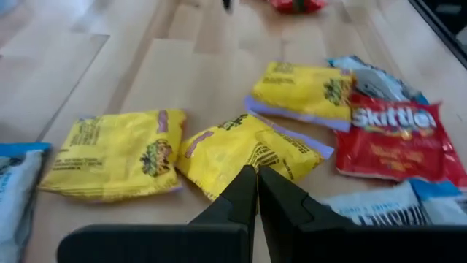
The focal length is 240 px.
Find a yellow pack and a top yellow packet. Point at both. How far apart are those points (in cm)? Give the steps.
Yellow pack: at (112, 166), depth ≈ 13.4 cm
Top yellow packet: at (300, 92), depth ≈ 17.4 cm
Difference across the image ≈ 12.8 cm
Depth difference = 17.4 - 13.4 = 4.0 cm
Distance = √(difference across the image² + depth difference²) = √(12.8² + 4.0²) = 13.4 cm
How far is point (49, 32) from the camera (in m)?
0.234
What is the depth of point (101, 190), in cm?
13.0
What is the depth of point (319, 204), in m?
0.068
